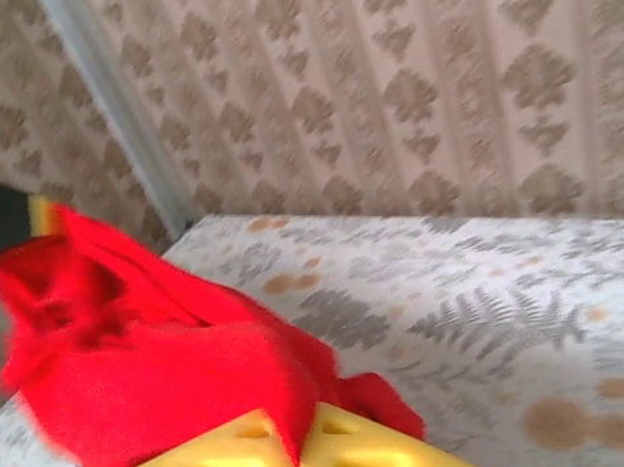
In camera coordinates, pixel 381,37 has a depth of 59 centimeters.
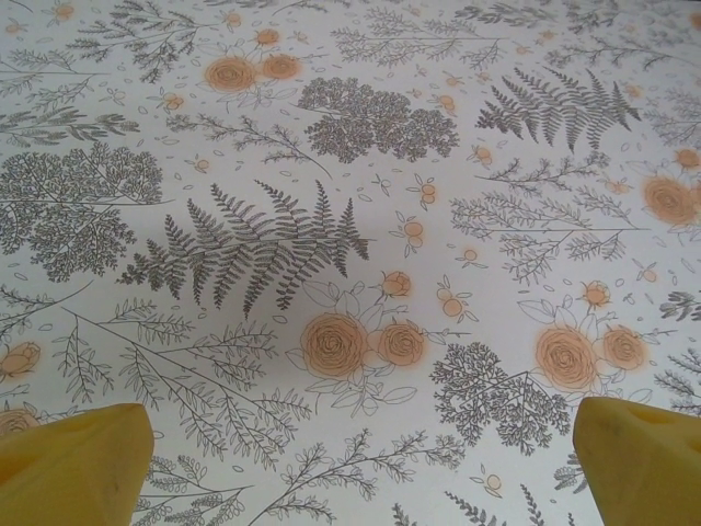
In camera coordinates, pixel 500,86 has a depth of 37 centimeters.
